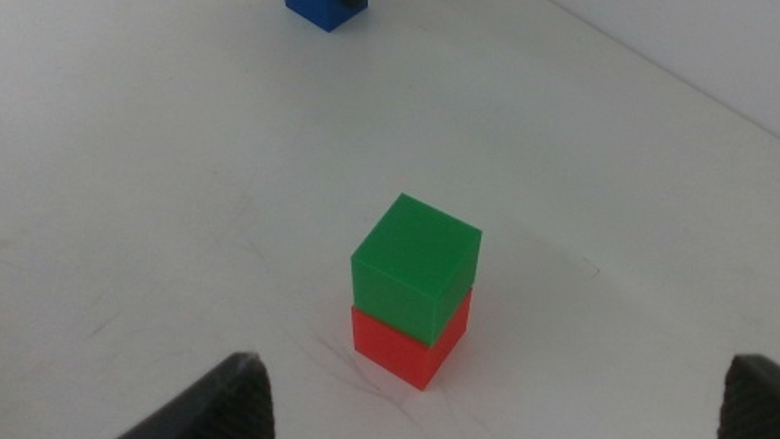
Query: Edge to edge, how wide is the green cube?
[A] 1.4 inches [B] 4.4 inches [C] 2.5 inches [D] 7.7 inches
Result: C
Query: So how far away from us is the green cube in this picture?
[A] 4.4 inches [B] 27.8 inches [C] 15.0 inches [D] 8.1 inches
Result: C
